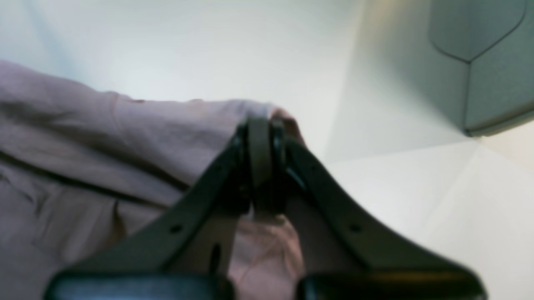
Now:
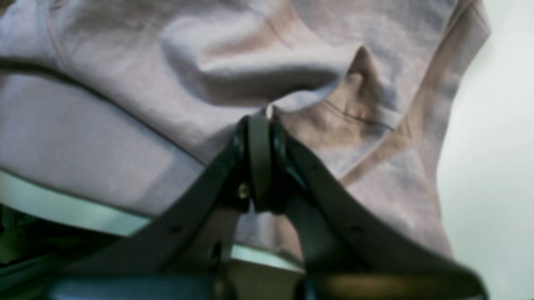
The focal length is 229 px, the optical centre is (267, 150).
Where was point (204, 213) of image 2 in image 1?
on the gripper
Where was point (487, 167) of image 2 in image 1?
out of view
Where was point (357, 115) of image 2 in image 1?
out of view
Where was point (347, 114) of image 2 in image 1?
out of view
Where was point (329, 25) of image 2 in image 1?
out of view
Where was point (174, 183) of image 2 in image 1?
out of view
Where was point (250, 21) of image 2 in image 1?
out of view
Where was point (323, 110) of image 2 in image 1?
out of view
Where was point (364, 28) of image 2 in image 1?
out of view
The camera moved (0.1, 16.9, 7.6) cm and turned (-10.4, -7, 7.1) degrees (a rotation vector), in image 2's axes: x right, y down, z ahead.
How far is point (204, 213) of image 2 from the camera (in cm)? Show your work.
Same point in image 1: it moves with the camera, so can't triangulate
Depth: about 6.3 cm
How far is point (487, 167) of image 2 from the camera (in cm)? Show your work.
Same point in image 1: out of view, so can't triangulate
Depth: about 13.0 cm
